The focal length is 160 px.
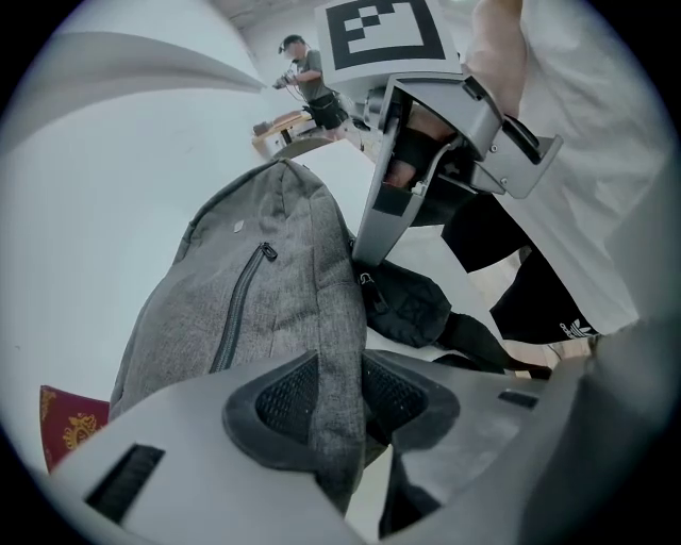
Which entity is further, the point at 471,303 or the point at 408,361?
the point at 471,303

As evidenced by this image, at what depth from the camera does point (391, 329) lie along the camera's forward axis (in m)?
0.123

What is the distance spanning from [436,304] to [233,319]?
6.66 inches

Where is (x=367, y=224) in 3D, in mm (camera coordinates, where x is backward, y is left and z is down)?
(-104, -19, -33)

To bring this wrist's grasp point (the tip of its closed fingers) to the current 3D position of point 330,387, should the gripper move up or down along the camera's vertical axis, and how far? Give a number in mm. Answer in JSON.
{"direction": "down", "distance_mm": 25}

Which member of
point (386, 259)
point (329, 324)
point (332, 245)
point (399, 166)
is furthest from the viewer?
point (386, 259)

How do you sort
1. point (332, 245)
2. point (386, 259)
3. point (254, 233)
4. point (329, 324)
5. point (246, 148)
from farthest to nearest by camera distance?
point (246, 148), point (254, 233), point (386, 259), point (332, 245), point (329, 324)

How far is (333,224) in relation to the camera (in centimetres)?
14.5

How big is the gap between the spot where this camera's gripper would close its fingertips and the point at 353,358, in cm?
1.1

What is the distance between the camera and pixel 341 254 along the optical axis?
0.435ft

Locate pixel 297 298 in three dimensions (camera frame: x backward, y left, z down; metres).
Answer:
(-0.126, 0.034, 0.020)

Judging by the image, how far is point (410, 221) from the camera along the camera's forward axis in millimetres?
92

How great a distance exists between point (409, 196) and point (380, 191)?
0.016m

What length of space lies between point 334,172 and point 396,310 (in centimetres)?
28.8

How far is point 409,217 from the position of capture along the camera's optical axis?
9.0cm

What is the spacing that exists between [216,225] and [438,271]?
1.159 feet

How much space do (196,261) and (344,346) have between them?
0.879 feet

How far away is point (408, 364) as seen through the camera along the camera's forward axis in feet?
0.242

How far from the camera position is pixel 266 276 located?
0.152m

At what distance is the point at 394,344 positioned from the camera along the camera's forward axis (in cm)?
12.3

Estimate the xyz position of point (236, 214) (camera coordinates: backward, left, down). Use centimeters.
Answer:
(-24.0, 17.7, -10.1)

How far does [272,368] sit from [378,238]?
0.103 meters

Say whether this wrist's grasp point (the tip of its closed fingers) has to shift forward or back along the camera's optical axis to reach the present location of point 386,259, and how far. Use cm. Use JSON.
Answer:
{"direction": "forward", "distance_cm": 5.9}

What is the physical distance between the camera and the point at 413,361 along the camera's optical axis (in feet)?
0.252

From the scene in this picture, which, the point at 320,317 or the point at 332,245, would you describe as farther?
the point at 332,245

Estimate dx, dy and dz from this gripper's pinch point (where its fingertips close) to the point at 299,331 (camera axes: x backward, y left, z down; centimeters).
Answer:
(-0.3, 3.8, -1.0)

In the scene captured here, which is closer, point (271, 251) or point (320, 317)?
point (320, 317)
